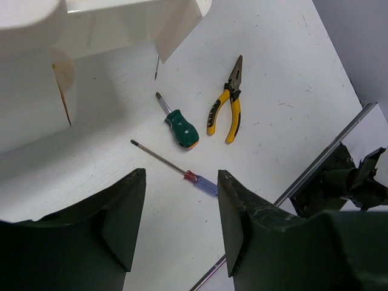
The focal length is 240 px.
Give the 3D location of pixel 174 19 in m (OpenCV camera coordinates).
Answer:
(-0.011, -0.092, 0.170)

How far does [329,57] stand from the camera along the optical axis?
21.64 inches

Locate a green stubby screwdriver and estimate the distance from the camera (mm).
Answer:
(181, 129), 353 mm

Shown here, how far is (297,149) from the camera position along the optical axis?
0.48 metres

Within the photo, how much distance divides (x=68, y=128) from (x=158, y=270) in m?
0.24

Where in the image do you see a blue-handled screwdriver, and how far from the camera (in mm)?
(203, 183), 378 mm

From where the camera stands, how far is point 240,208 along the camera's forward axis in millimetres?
85

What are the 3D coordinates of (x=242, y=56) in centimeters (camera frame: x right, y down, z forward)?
(9.6, -16.7, 43.3)

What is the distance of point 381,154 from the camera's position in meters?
0.38

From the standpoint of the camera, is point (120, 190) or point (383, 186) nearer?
point (120, 190)

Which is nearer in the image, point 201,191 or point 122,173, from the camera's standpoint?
point 122,173

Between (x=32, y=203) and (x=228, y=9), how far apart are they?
44.6cm

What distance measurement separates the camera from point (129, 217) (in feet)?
0.37

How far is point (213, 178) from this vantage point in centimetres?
39.9

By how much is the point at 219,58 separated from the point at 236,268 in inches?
15.45

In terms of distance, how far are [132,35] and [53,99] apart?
0.08 m

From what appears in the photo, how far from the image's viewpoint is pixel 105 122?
1.097 feet

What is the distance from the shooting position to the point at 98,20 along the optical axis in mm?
134

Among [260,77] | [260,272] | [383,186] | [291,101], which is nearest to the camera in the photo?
[260,272]
